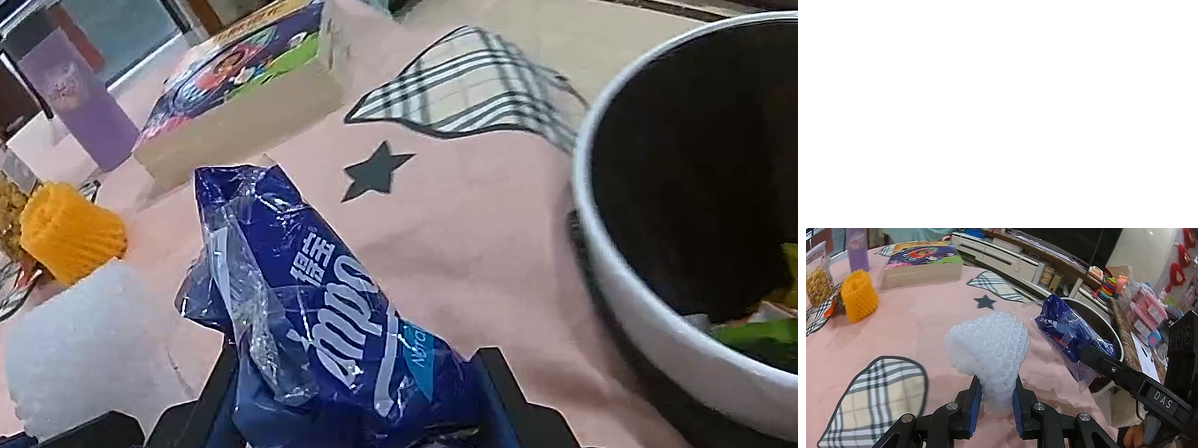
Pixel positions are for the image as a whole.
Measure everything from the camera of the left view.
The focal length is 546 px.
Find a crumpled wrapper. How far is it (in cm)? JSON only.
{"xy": [310, 318], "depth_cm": 9.4}
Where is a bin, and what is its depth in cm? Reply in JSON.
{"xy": [638, 318], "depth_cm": 13.1}
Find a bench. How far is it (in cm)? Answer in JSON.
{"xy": [435, 229], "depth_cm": 23.2}
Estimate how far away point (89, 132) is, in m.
0.496
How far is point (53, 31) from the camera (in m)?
0.447
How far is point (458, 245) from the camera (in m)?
0.217
